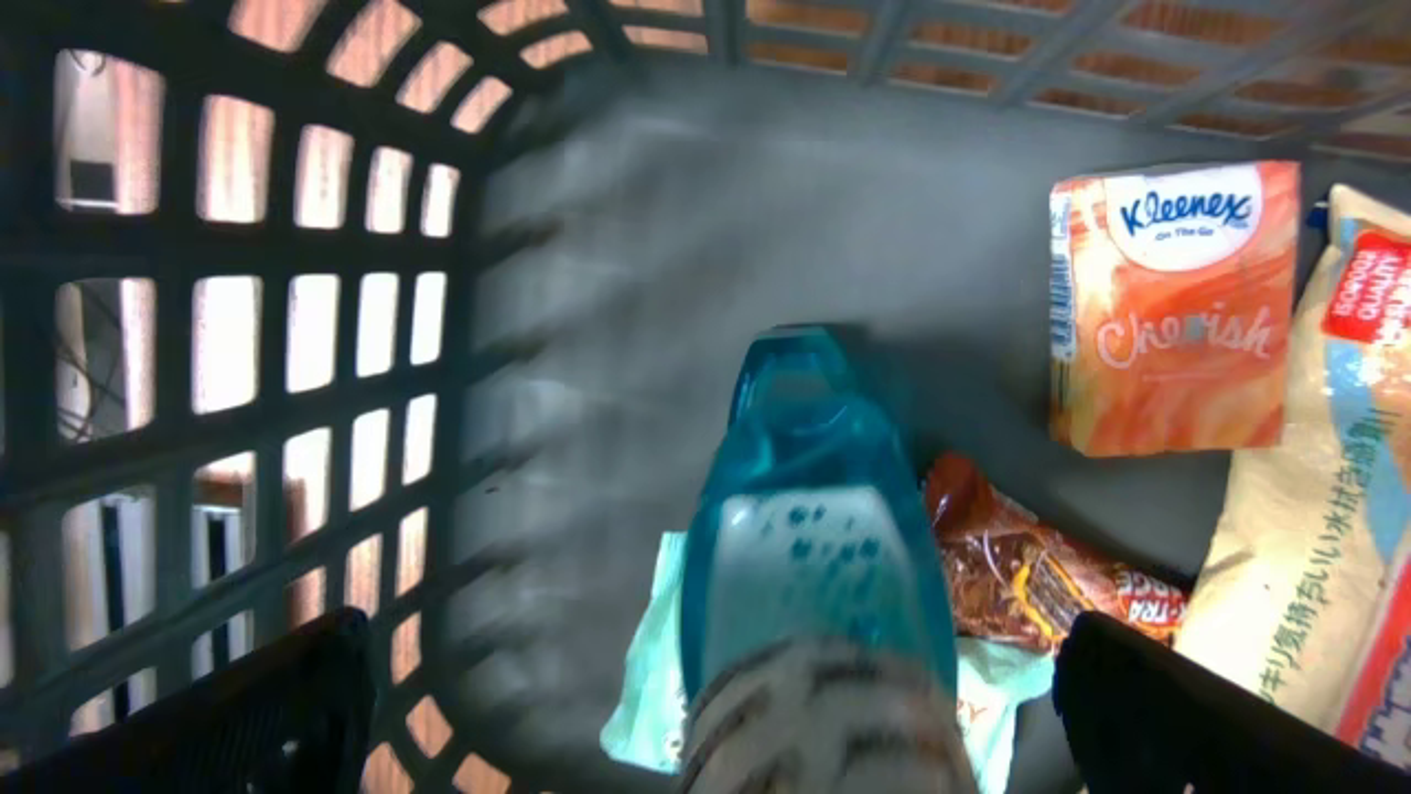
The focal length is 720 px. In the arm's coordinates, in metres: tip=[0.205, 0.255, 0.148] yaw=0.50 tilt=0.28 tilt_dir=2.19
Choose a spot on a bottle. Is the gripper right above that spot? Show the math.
Bottle: pixel (810, 548)
Spot straight below the gripper: (703, 651)
Gap right in the image: about 0.014 m
Gap up in the image: about 0.017 m
Image right, in the arm's axes = (cos(yaw), sin(yaw)) = (cos(0.50), sin(0.50)) = (0.878, 0.479)
Image up, in the arm's axes = (-sin(yaw), cos(yaw)) = (-0.479, 0.878)
Move = gap right * image right + gap up * image up = 0.014 * (0.878, 0.479) + 0.017 * (-0.479, 0.878) = (0.004, 0.022) m
Target = tip + move = (0.205, 0.255) + (0.004, 0.022) = (0.209, 0.277) m
Distance to move = sqrt(0.004^2 + 0.022^2) = 0.022 m
Lined up (within 0.02 m)? 0.022 >= 0.02, so no
